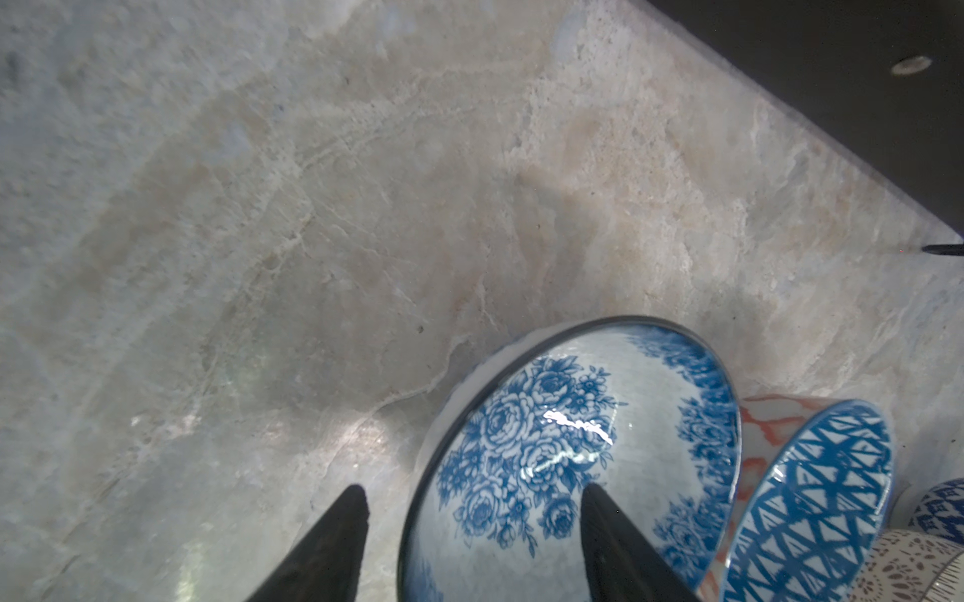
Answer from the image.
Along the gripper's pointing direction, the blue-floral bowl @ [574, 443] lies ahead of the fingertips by 4.6 cm.
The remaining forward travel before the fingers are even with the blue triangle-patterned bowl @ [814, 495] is 5.7 cm.
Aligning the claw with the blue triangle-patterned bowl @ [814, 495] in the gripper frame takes 18.5 cm right and 7.8 cm down.
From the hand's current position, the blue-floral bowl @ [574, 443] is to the right.
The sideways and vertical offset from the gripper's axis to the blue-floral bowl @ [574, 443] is 4.5 cm right and 2.8 cm down.
